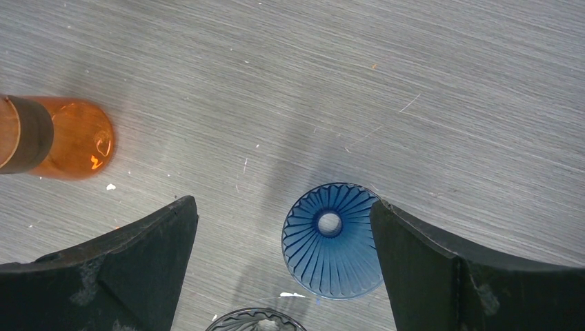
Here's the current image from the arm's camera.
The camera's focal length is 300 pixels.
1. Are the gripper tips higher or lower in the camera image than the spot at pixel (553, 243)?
In the camera image, the gripper tips appear higher than the spot at pixel (553, 243).
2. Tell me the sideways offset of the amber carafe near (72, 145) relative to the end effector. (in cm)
20 centimeters left, approximately.
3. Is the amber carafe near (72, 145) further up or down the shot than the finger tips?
The amber carafe near (72, 145) is further up in the shot.
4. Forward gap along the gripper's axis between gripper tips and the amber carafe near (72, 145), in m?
Roughly 0.11 meters ahead of the tips.
